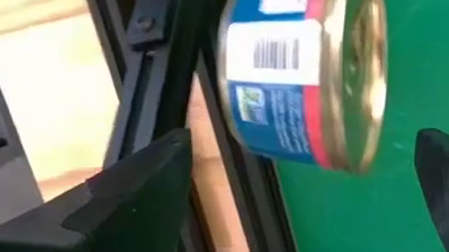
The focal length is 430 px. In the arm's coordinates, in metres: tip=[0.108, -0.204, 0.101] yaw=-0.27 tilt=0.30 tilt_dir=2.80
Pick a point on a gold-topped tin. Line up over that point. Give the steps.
Gold-topped tin: pixel (310, 62)
Where the gripper would land: (326, 103)
Gap right in the image ≈ -0.006 m
Gap up in the image ≈ 0.013 m
Image right, in the arm's axes = (cos(yaw), sin(yaw)) = (cos(-0.27), sin(-0.27)) = (0.964, -0.267)
Image up, in the arm's axes = (-sin(yaw), cos(yaw)) = (0.267, 0.964)
Move = gap right · image right + gap up · image up = -0.006 · (0.964, -0.267) + 0.013 · (0.267, 0.964) = (-0.002, 0.014) m
New position = tip + move = (0.108, -0.204) + (-0.002, 0.014) = (0.106, -0.190) m
Distance to move = √((-0.002)² + 0.014²) = 0.014 m
Lined up already (within 0.02 m)? 0.014 < 0.02, so yes
